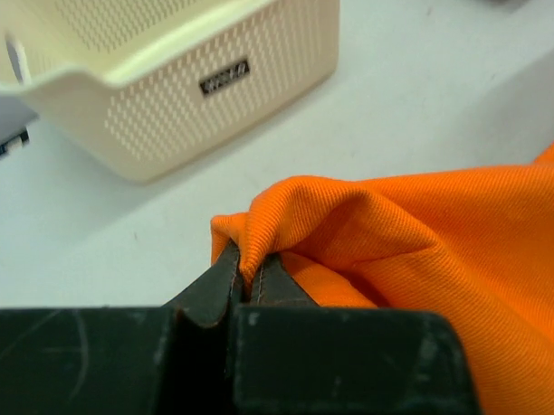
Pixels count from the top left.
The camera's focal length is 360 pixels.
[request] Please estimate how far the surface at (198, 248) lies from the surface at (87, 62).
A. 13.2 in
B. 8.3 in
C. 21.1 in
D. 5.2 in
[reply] A
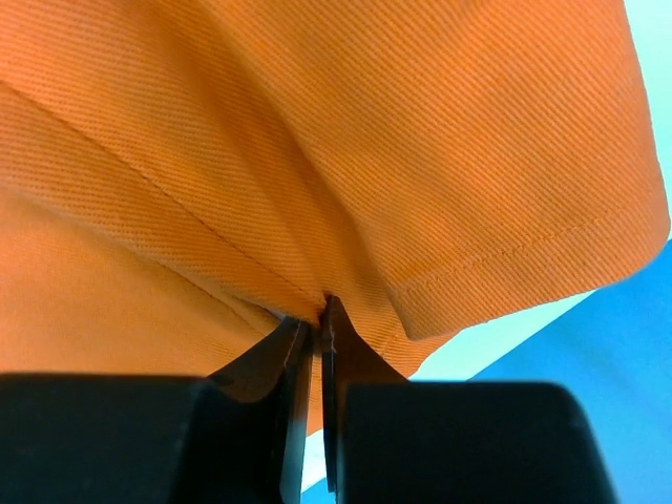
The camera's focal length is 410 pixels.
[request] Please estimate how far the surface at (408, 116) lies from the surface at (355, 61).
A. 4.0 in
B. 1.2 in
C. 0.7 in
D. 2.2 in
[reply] C
